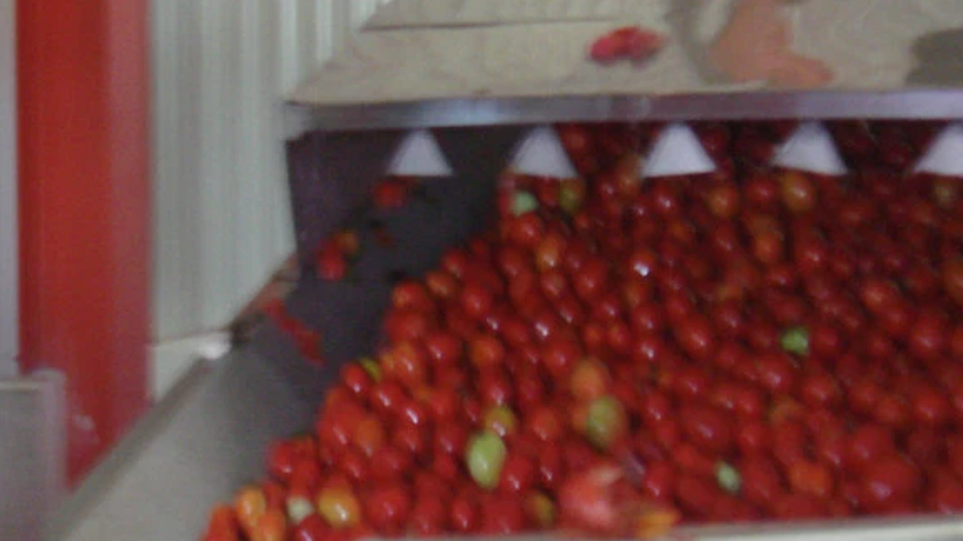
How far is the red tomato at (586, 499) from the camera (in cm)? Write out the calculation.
Edges: (602, 461), (601, 536)
True size ≈ 7.7 cm
Apparent size = √((602 - 601)² + (536 - 461)²) = 75 px
Focal length ≈ 1560 px
Distance from the camera = focal length × true size / apparent size = 1560 × 7.7 / 75 = 160.2 cm
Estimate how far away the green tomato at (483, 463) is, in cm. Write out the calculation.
Edges: (486, 429), (486, 489)
True size ≈ 9.5 cm
Apparent size = 489 - 429 = 60 px
Distance from the camera = focal length × true size / apparent size = 1560 × 9.5 / 60 = 247.0 cm
